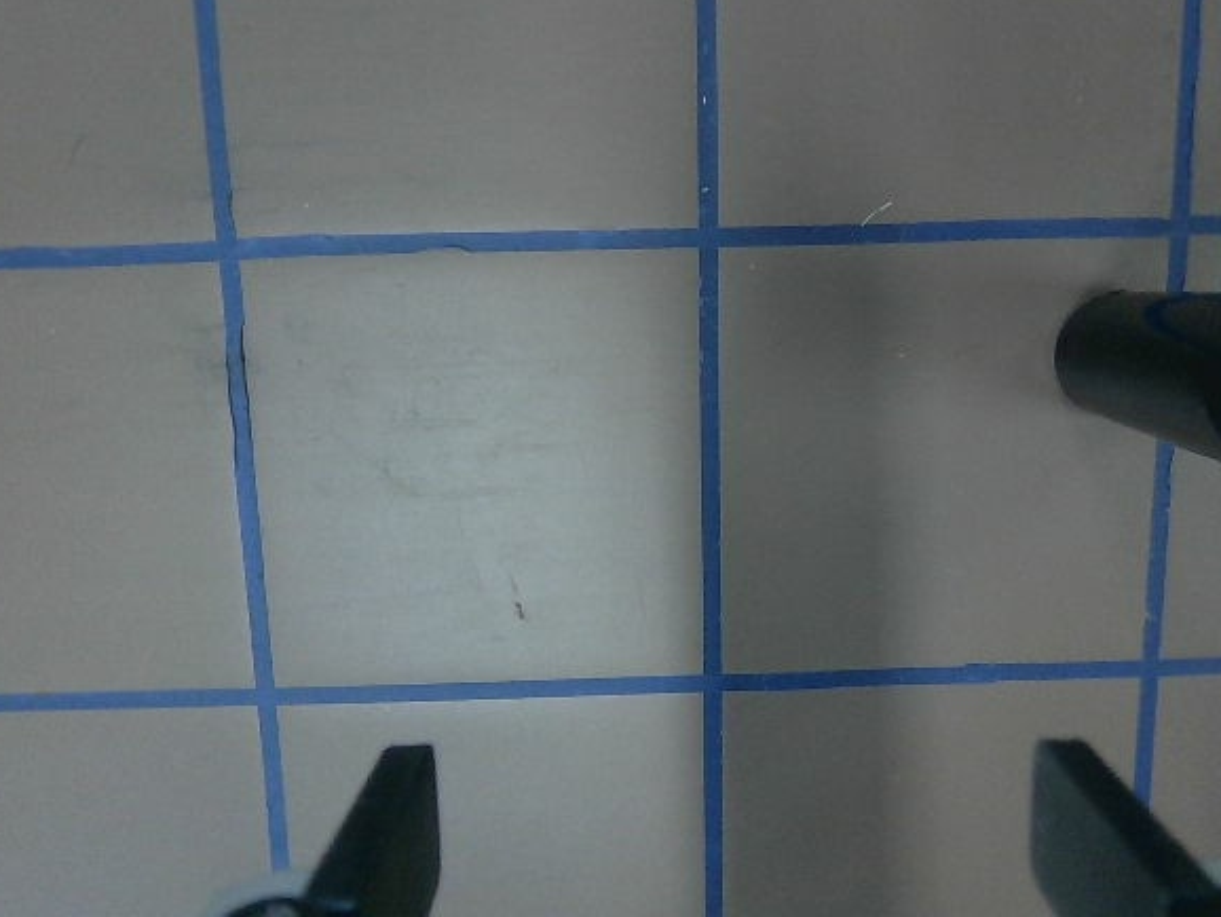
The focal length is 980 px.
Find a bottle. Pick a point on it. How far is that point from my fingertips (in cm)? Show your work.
Where the fingertips would meet: at (727, 764), depth ≈ 16.0 cm
Bottle: at (1217, 372), depth ≈ 36.0 cm
Ahead = object depth − fingertip depth = 36.0 − 16.0 = 20.0 cm
Right of the fingertips ≈ 19.6 cm
Down from the fingertips ≈ -7.1 cm
Distance = √(ahead² + right² + down²) = √(20.0² + 19.6² + (-7.1)²) = 28.9 cm
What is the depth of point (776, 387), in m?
0.505
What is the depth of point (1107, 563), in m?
0.524
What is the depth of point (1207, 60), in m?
0.484
